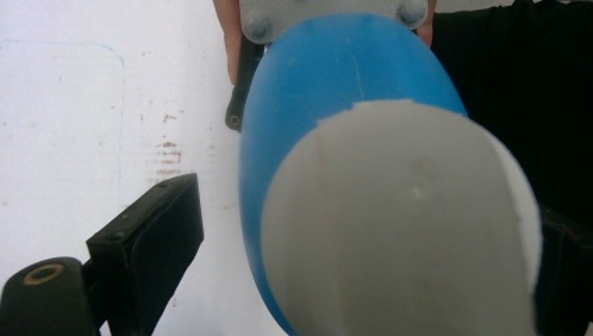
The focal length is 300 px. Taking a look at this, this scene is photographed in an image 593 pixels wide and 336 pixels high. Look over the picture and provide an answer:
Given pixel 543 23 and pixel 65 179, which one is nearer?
pixel 65 179

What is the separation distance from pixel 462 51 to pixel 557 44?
10.6 cm

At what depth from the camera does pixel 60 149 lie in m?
0.381

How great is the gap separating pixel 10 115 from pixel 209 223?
287mm

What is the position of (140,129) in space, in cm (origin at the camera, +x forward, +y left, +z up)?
(37.8, 19.5, 4.9)

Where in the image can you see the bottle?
[329,77]

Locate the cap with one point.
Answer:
(397, 226)

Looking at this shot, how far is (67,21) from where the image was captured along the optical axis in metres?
0.374

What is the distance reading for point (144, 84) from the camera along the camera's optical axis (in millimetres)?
375

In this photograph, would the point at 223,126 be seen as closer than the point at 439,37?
Yes

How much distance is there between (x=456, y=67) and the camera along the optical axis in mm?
439

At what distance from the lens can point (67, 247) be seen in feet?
1.267

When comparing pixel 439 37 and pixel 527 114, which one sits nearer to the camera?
pixel 527 114

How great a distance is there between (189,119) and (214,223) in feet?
0.435

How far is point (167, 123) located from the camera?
1.235 feet

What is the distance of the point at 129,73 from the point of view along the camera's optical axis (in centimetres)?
37.5

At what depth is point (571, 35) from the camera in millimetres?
376

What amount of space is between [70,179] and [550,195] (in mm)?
601

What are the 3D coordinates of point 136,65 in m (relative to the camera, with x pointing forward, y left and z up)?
(0.375, 0.199, 0.128)
